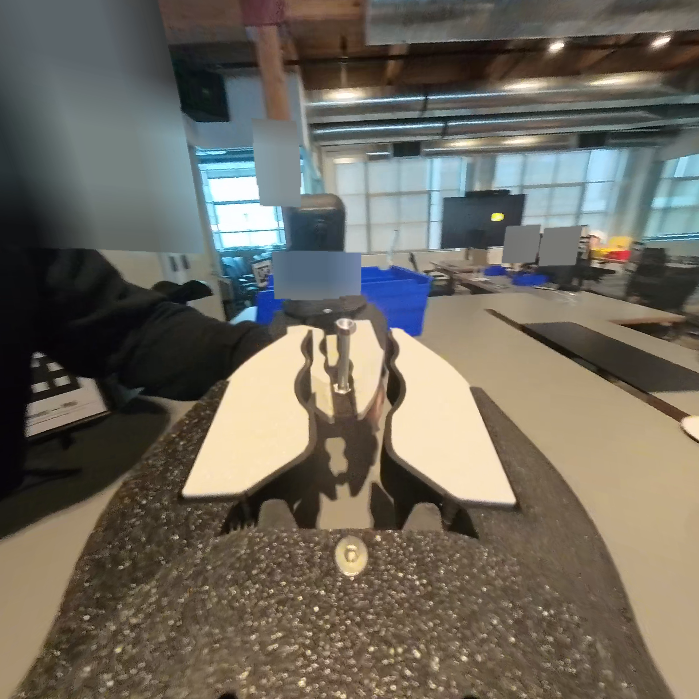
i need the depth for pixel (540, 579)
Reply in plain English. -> Seen from the camera, pixel (540, 579) lies at a depth of 4.6 cm.
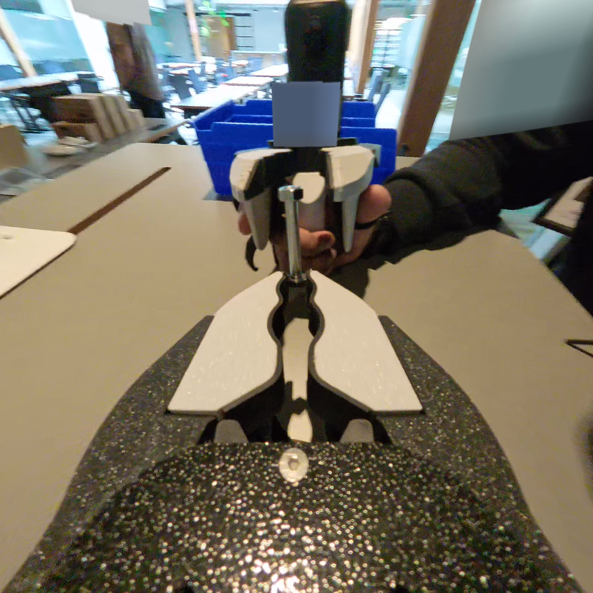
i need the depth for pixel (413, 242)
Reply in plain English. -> Seen from the camera, pixel (413, 242) lies at a depth of 31.2 cm.
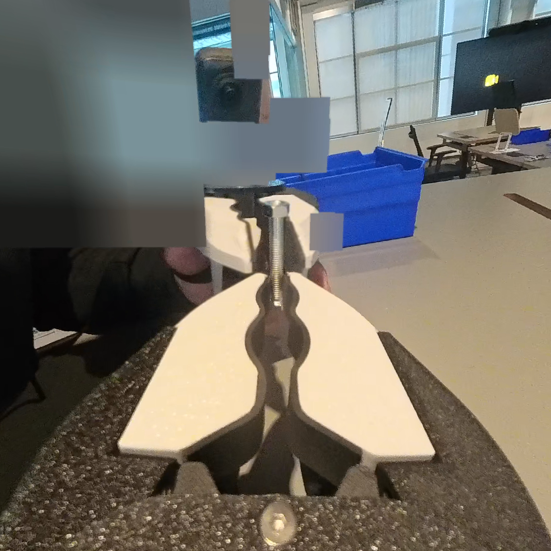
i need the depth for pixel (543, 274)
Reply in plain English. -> Seen from the camera, pixel (543, 274) lies at a depth of 32.2 cm.
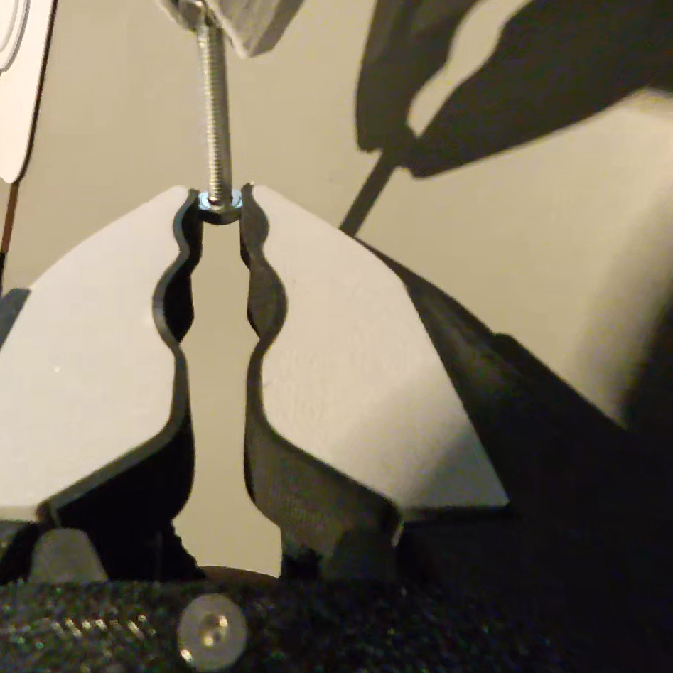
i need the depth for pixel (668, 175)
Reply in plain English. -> Seen from the camera, pixel (668, 175) lies at a depth of 10.0 cm.
